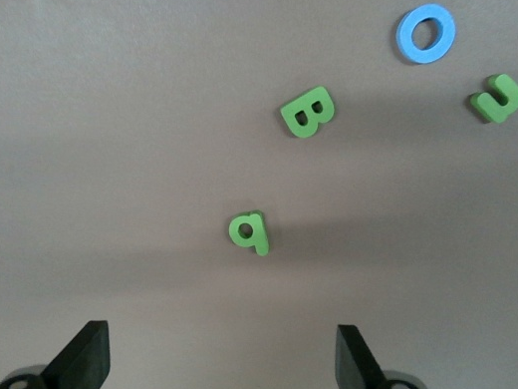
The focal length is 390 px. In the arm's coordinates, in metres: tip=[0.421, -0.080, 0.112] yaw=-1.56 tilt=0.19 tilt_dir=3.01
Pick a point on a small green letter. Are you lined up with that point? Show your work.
Small green letter: at (254, 237)
Where the gripper would land: (236, 240)
Gap right in the image ≈ 0.013 m
Gap up in the image ≈ 0.002 m
Image right, in the arm's axes = (cos(yaw), sin(yaw)) = (cos(-1.56), sin(-1.56)) = (0.011, -1.000)
Image up, in the arm's axes = (-sin(yaw), cos(yaw)) = (1.000, 0.011)
Move = gap right · image right + gap up · image up = 0.013 · (0.011, -1.000) + 0.002 · (1.000, 0.011) = (0.002, -0.013) m
New position = tip + move = (0.421, -0.080) + (0.002, -0.013) = (0.423, -0.093) m
Length of the move = √(0.002² + (-0.013)²) = 0.013 m
Lined up (within 0.02 m)? 0.013 < 0.02, so yes
